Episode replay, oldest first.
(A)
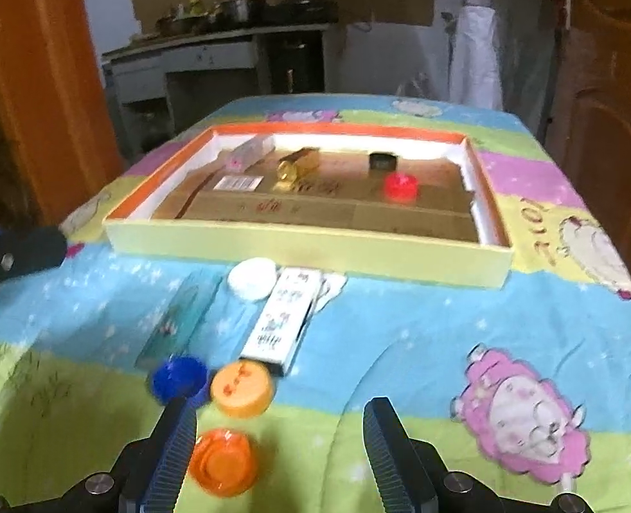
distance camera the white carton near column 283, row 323 21.7 centimetres
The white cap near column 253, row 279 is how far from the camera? 24.9 centimetres
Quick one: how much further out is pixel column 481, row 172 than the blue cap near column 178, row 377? 14.6 centimetres
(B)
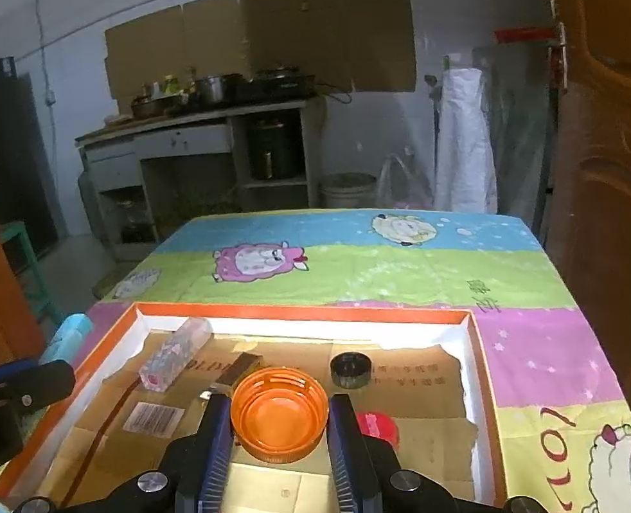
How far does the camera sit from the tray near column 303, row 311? 32.2 centimetres
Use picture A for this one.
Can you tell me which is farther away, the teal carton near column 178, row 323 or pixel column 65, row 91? pixel column 65, row 91
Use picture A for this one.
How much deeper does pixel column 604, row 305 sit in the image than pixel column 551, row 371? 4.2 centimetres
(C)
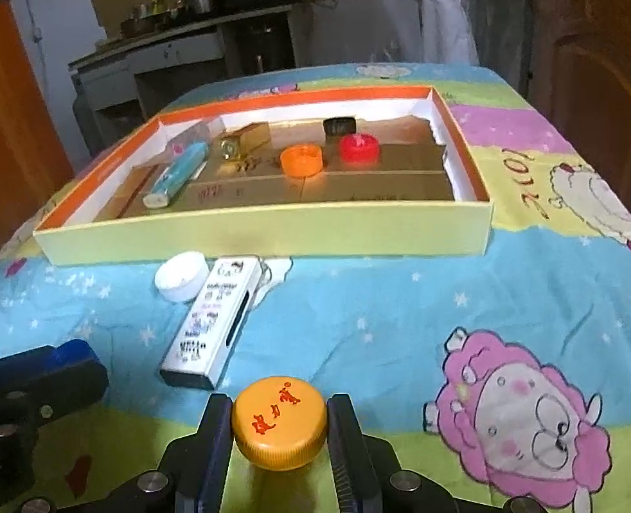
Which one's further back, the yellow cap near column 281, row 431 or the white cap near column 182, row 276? the white cap
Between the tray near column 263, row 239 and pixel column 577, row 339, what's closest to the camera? pixel column 577, row 339
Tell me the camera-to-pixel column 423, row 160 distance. 28.8 centimetres
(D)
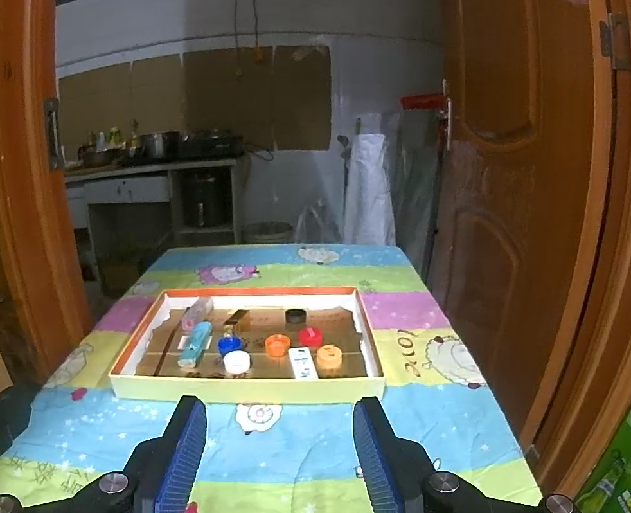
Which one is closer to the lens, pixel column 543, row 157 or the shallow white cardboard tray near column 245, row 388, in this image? the shallow white cardboard tray near column 245, row 388
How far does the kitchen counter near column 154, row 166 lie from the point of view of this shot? 186.2 centimetres
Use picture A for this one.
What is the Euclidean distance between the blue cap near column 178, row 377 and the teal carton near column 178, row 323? 5.1 centimetres
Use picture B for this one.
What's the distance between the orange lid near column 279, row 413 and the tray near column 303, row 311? 20.9 centimetres
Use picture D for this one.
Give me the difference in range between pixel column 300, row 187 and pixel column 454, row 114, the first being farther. 125.2 centimetres
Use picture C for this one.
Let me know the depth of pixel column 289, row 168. 28.8 centimetres
